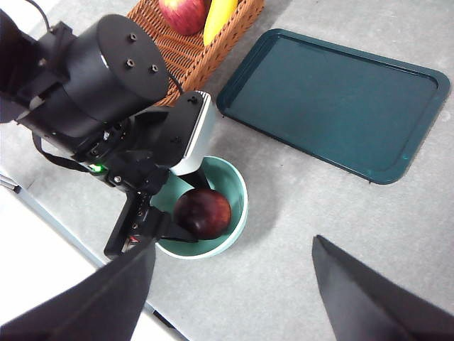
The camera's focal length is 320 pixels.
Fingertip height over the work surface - 24.6 centimetres.
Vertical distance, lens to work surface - 36.5 centimetres.
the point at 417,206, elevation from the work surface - 0.0 centimetres.
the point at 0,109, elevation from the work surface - 24.3 centimetres.
